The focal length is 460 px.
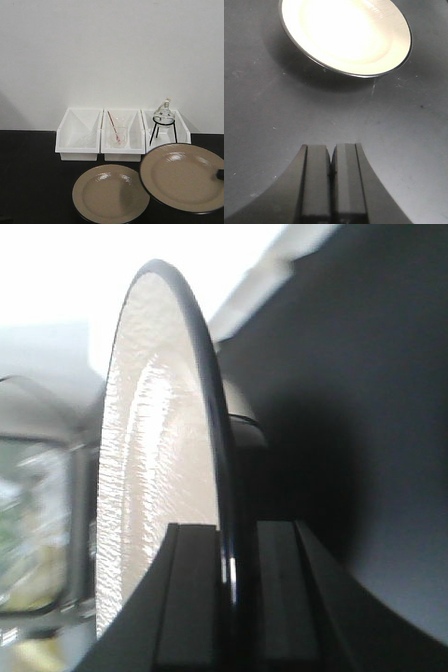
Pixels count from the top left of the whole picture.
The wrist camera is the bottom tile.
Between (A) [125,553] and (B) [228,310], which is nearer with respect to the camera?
(A) [125,553]

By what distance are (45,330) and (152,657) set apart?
100.1 cm

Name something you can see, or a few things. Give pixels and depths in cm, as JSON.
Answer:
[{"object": "held plate", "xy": [157, 458], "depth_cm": 25.7}]

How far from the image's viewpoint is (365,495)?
0.979ft

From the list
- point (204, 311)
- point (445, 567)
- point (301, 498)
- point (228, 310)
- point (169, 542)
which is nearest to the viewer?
point (169, 542)

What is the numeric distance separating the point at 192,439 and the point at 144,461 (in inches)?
1.90

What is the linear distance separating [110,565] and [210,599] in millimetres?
204

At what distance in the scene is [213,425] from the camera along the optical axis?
0.397ft

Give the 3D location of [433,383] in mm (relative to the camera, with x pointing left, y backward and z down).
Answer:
(-117, -258, -36)

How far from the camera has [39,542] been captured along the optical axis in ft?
3.436

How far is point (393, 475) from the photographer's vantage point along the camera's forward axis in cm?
27.8

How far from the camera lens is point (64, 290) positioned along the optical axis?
0.820 meters

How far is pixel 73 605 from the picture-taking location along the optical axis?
3.399 feet

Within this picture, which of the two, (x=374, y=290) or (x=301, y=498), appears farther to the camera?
(x=301, y=498)

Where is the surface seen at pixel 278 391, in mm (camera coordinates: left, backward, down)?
(-49, -410, -50)

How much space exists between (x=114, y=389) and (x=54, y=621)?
919mm

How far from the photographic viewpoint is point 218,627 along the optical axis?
0.079m

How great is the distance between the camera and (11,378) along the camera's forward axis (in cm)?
99.0
